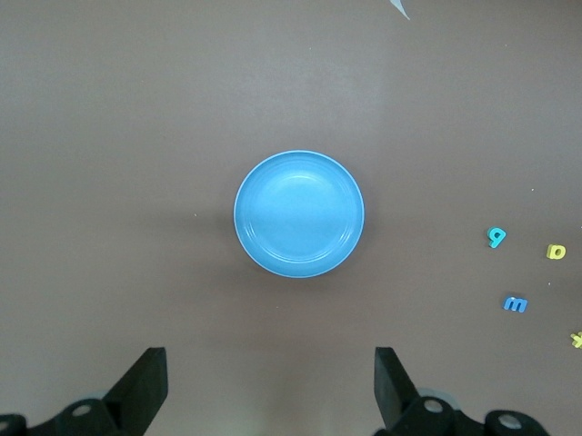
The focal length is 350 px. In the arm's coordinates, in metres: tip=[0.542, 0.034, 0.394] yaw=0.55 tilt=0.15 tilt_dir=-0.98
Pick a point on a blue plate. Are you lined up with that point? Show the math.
Blue plate: pixel (300, 203)
Where the gripper would land: (285, 201)
Offset right in the image ~ 0.024 m
Offset up in the image ~ -0.005 m
Image right, in the arm's axes = (cos(yaw), sin(yaw)) = (cos(0.55), sin(0.55)) = (0.853, 0.523)
Image up, in the arm's axes = (-sin(yaw), cos(yaw)) = (-0.523, 0.853)
Move = offset right * image right + offset up * image up = 0.024 * (0.853, 0.523) + (-0.005) * (-0.523, 0.853) = (0.023, 0.008) m
Target = tip + move = (0.542, 0.034) + (0.023, 0.008) = (0.565, 0.042) m
Length of the move = sqrt(0.023**2 + 0.008**2) = 0.024 m
Lined up (within 0.02 m)? 0.024 >= 0.02, so no
